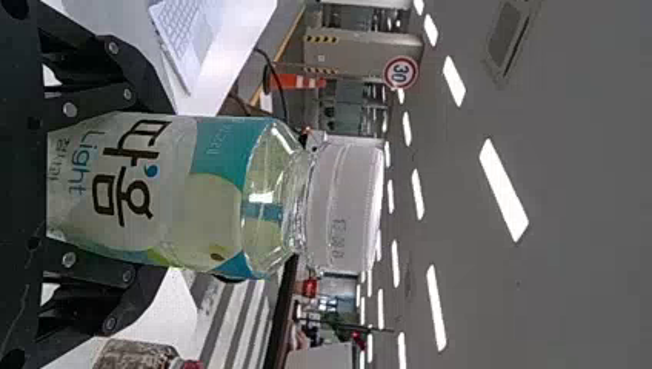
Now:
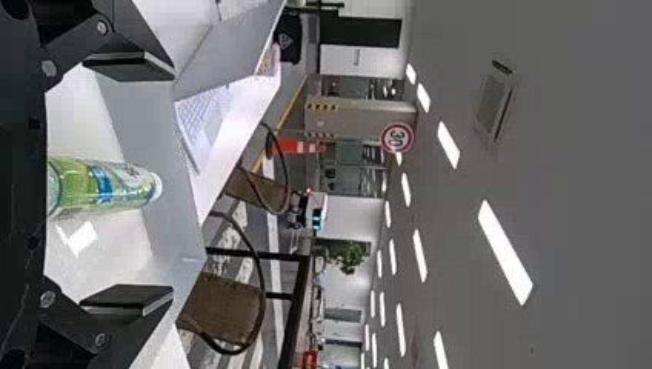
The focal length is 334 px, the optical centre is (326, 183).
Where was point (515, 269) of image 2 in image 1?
[513, 208]
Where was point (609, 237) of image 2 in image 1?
[613, 176]
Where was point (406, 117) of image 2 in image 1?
[411, 51]
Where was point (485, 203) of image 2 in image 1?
[488, 142]
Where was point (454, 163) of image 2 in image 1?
[458, 101]
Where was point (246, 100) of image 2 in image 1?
[239, 17]
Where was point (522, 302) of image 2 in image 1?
[515, 239]
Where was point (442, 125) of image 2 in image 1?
[448, 59]
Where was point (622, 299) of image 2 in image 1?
[615, 235]
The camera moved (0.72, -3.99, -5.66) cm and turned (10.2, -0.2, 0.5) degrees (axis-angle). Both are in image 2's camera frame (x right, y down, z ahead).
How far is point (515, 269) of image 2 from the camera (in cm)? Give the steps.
In image 1: (513, 208)
Lens distortion: small
With the camera's turn undone = (513, 208) rotated by (-10.2, 0.2, -0.5) degrees = (521, 268)
Shift in x = 521 − 515 = 6 px, too small to triangulate
Depth by eye ≈ 312.1 cm
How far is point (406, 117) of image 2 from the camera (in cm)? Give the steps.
In image 1: (411, 51)
Lens distortion: small
With the camera's turn undone = (411, 51) rotated by (-10.2, 0.2, -0.5) degrees = (407, 115)
Shift in y = 115 − 117 = -2 px, too small to triangulate
Depth by eye ≈ 708.2 cm
